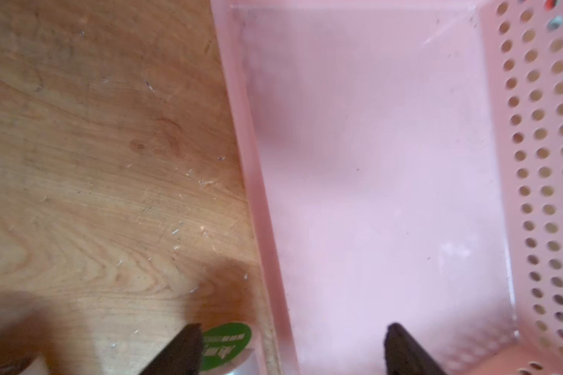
axial distance tip to the shallow pink perforated plastic basket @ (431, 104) ... 6.5 inches.
Up/down (gripper camera) from the gripper axis to the shallow pink perforated plastic basket ... Up.
the shallow pink perforated plastic basket left-right offset from the fingertips ... Right by 4.9 inches.
